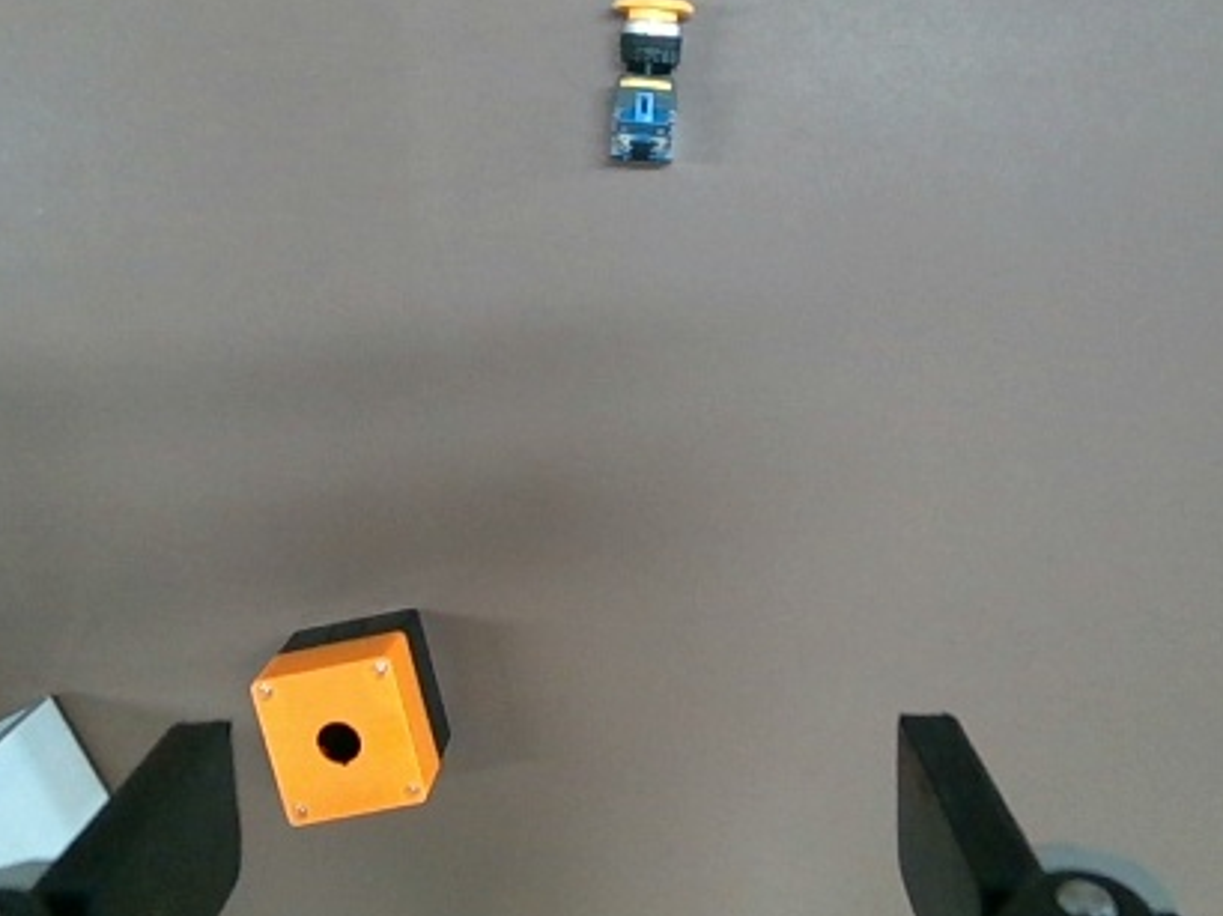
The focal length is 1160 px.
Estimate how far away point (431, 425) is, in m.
0.599
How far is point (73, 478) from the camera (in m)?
0.609
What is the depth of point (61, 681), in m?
0.625
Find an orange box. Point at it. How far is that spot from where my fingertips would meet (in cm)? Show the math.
Where the fingertips would meet: at (566, 741), depth ≈ 16.4 cm
Orange box: at (347, 702), depth ≈ 55.7 cm
Forward = object depth − fingertip depth = 55.7 − 16.4 = 39.3 cm
Right of the fingertips ≈ -13.2 cm
Down from the fingertips ≈ 12.5 cm
Distance = √(forward² + right² + down²) = √(39.3² + (-13.2)² + 12.5²) = 43.3 cm
